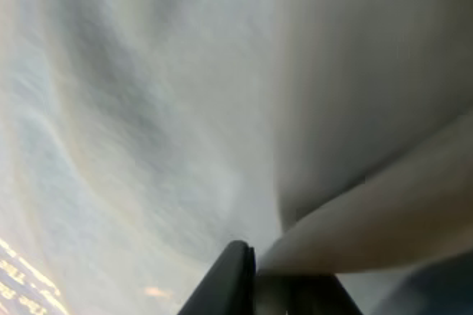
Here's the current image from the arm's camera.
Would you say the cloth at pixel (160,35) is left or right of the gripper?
Left.
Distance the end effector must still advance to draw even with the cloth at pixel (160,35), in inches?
1.3 inches.
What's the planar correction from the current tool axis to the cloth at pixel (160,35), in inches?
Left 1.0 inches / up 1.5 inches.
